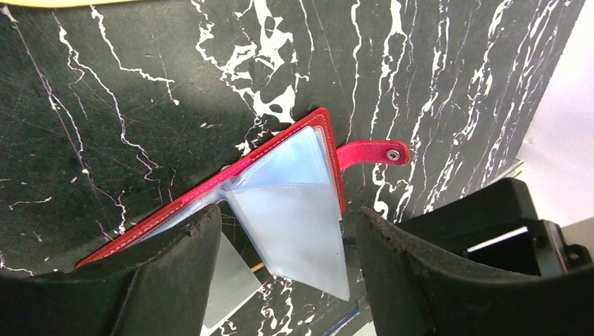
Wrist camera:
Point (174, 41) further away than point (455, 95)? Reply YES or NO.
NO.

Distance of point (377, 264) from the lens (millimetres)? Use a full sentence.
The range from the camera to point (377, 264) is 108 mm.

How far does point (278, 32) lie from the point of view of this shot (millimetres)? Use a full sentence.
From the lens, point (278, 32) is about 151 mm away.

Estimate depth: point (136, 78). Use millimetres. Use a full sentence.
The camera depth at point (136, 78) is 123 mm.

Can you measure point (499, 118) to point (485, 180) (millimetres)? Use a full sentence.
Going straight from point (499, 118) to point (485, 180) covers 128 mm.

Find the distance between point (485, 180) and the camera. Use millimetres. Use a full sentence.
From the viewpoint of this photo, point (485, 180) is 488 mm away.

